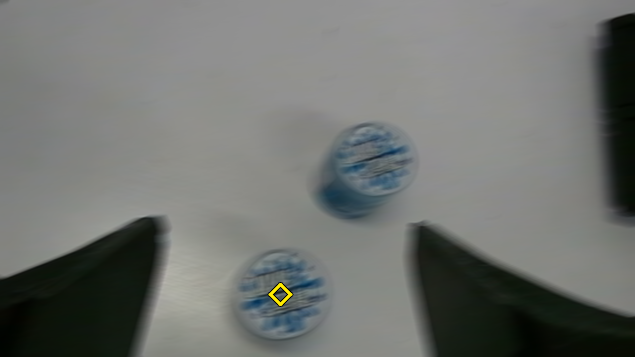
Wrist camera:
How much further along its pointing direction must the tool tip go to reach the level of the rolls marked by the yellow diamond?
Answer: approximately 2.2 in
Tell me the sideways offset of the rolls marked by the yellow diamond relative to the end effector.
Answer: 0.4 in to the left
